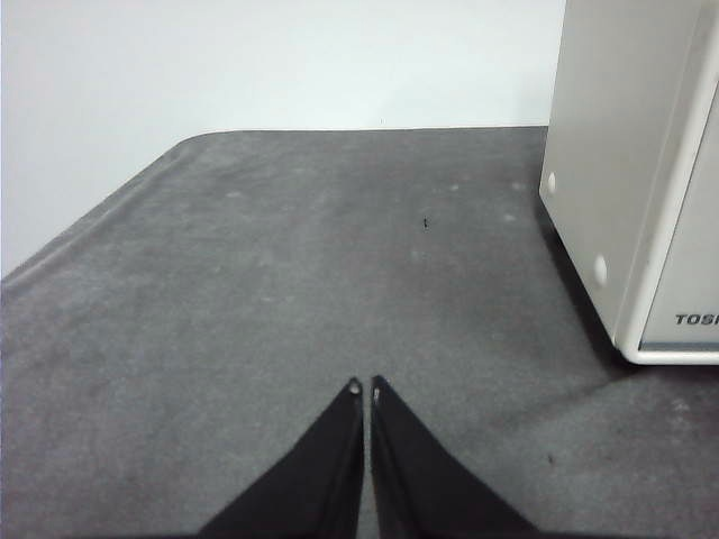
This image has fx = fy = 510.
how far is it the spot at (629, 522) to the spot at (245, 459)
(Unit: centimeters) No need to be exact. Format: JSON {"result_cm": 18}
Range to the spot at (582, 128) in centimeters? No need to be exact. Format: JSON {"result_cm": 32}
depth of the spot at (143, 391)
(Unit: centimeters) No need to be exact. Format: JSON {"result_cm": 31}
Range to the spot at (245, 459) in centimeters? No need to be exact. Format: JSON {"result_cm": 26}
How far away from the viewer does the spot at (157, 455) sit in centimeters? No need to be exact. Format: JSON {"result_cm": 27}
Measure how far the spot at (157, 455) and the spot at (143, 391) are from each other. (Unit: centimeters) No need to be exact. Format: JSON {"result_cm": 5}
